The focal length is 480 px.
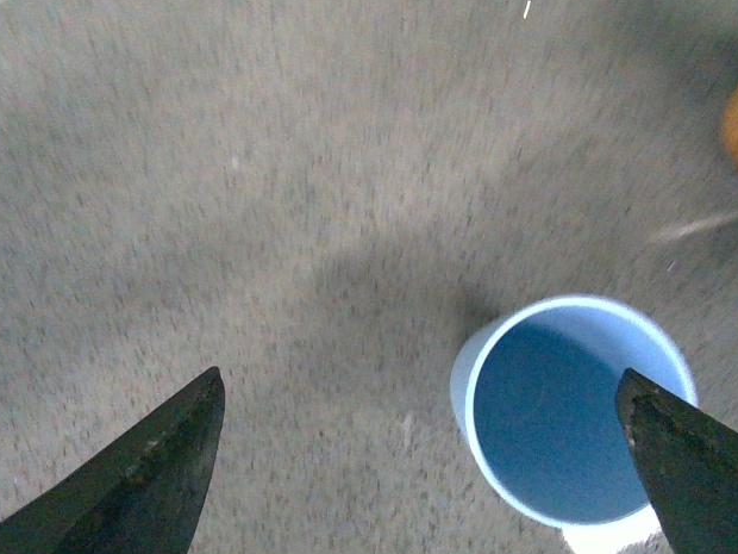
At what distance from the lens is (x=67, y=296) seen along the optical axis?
0.273 meters

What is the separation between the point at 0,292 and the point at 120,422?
0.108 metres

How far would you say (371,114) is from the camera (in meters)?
0.289

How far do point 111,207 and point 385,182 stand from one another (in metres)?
0.164

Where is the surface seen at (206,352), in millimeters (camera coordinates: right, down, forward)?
(-90, 42, 263)

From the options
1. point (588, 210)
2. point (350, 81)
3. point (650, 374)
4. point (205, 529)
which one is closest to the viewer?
point (650, 374)

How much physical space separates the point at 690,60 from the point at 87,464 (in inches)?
14.16

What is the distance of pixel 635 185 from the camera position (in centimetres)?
27.3

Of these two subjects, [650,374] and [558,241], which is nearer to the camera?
[650,374]

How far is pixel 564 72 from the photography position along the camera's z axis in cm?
29.0

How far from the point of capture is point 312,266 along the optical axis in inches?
10.66

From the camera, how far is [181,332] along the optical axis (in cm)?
26.6

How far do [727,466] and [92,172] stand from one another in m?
0.326

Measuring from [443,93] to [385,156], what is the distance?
0.179 ft

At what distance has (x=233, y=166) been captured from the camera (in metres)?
0.286

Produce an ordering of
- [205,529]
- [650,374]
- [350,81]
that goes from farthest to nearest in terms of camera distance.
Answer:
[350,81], [205,529], [650,374]

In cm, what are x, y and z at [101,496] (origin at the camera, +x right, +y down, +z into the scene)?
(-3.7, 3.0, 6.4)

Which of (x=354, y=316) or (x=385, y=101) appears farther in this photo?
(x=385, y=101)

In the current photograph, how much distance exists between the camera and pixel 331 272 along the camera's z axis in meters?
0.270

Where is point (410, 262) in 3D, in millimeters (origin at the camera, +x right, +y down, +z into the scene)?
(23, -8, 269)

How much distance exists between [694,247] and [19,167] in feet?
1.320

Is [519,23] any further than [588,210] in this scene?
Yes

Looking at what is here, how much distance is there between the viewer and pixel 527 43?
0.296 metres
